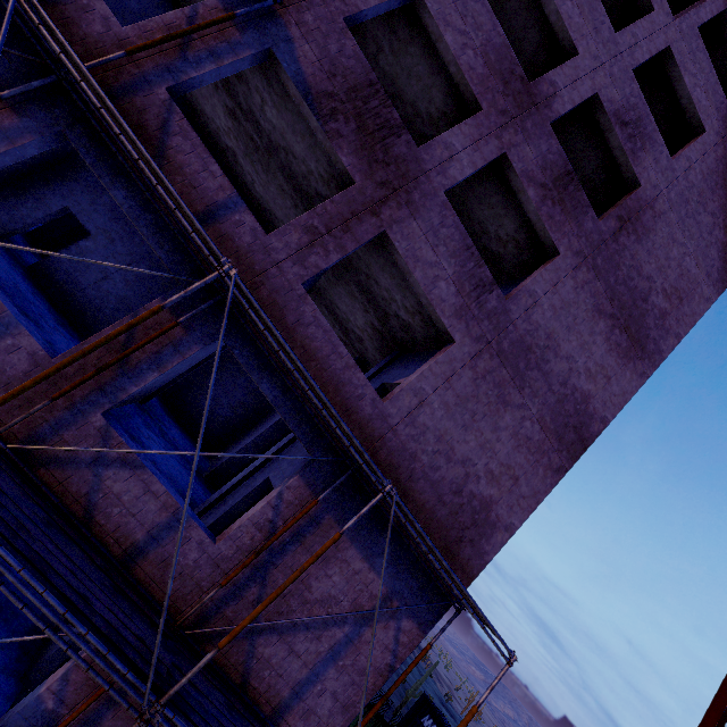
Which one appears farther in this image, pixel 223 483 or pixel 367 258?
pixel 223 483

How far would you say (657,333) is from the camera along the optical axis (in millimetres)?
10633

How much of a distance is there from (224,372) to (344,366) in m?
12.2

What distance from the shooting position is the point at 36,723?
5.43 metres

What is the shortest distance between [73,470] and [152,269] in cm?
963

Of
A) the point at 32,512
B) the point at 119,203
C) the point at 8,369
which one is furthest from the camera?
the point at 119,203

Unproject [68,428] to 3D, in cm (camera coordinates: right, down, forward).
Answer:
(-461, 102, 568)

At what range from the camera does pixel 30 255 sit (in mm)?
13594

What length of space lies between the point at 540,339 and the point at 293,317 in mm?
6133

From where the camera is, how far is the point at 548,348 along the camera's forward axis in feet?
30.0

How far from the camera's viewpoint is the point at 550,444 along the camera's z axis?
357 inches

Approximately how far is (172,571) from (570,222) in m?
11.3

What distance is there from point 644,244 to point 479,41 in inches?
280

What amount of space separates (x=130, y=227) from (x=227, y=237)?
9.11 m

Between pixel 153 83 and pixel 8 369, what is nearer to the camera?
pixel 8 369

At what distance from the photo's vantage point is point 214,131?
1309 cm

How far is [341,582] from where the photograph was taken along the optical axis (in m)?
7.12

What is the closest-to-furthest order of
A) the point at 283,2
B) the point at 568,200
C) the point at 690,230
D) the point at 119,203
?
the point at 119,203, the point at 283,2, the point at 568,200, the point at 690,230

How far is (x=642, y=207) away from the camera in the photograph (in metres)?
10.6

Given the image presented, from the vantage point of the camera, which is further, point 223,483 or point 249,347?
point 223,483

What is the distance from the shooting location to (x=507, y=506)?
8.56 metres

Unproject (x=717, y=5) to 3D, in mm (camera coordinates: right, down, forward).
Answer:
(11925, -12078, 12250)

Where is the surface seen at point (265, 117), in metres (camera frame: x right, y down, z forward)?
(-2.62, -6.56, 9.70)
